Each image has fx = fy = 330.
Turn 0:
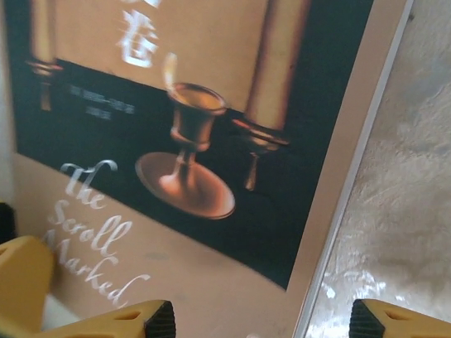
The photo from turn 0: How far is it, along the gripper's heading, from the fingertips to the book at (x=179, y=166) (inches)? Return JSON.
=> {"value_in": 1.3}
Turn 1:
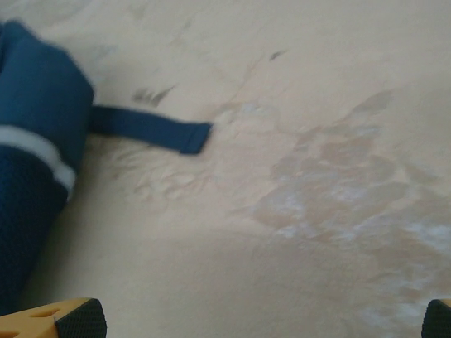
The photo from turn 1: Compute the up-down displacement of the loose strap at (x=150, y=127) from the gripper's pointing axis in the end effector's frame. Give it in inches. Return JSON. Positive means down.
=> {"down_in": -0.5}
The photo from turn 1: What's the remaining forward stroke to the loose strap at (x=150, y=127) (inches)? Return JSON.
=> {"value_in": 6.0}
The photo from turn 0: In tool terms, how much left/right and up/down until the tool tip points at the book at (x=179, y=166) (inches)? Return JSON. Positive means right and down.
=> {"right_in": -1.1, "down_in": -1.3}
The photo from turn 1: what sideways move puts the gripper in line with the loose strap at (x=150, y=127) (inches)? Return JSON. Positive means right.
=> {"right_in": -3.1}
